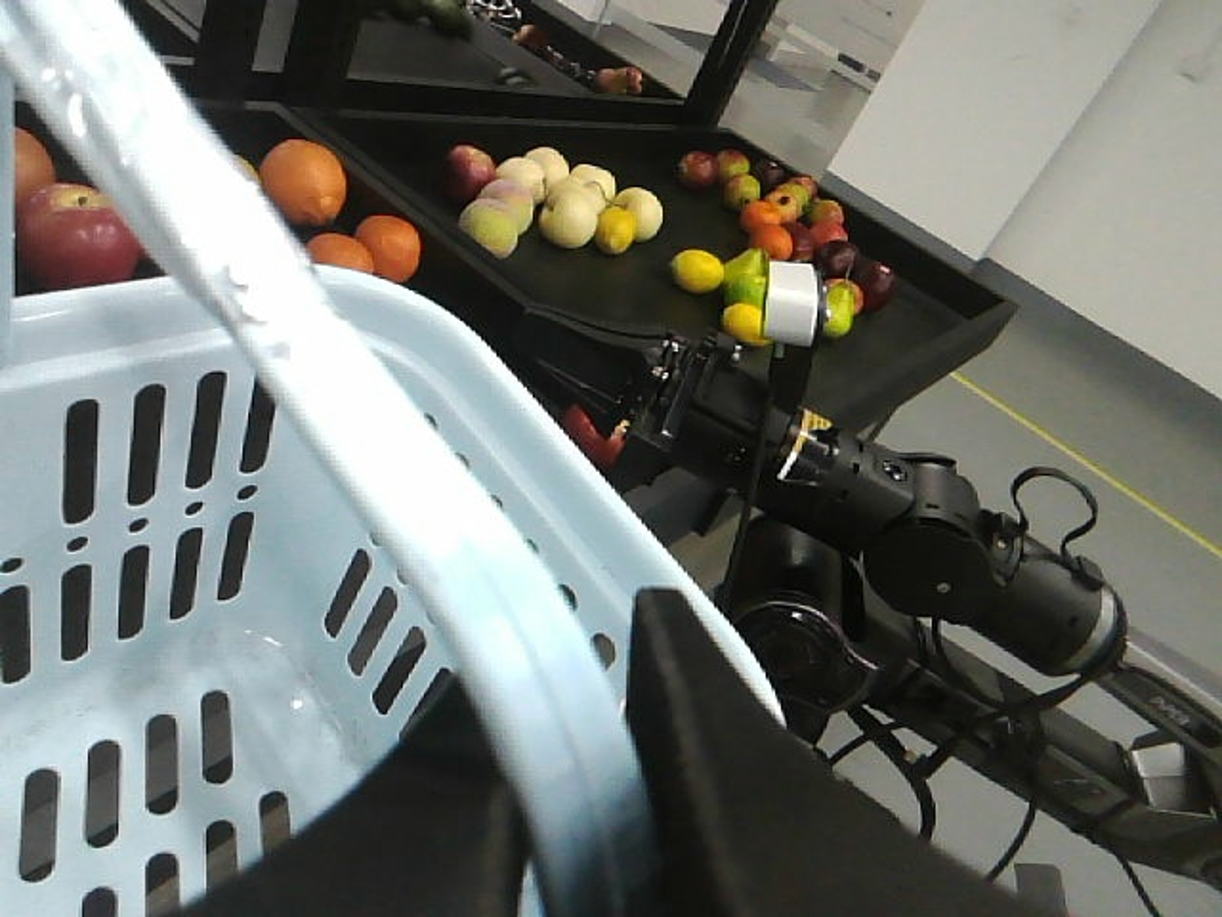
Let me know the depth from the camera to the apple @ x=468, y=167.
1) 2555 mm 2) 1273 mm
2)
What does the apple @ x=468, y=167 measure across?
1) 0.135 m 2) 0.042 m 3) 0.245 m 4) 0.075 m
4)
